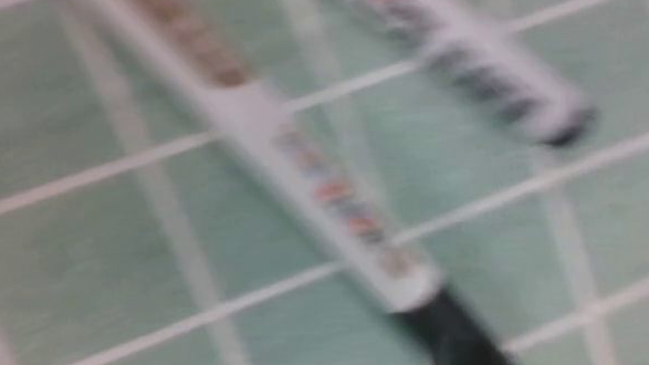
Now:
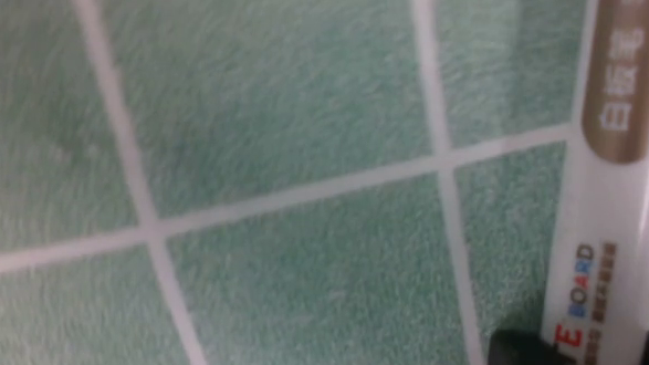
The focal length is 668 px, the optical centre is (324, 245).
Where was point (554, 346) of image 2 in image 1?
on the gripper
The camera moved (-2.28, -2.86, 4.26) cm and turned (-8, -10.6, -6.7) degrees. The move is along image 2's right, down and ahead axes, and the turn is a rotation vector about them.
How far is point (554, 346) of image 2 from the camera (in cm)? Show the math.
Same point in image 1: it moves with the camera, so can't triangulate
Depth by eye ~ 10.7 cm
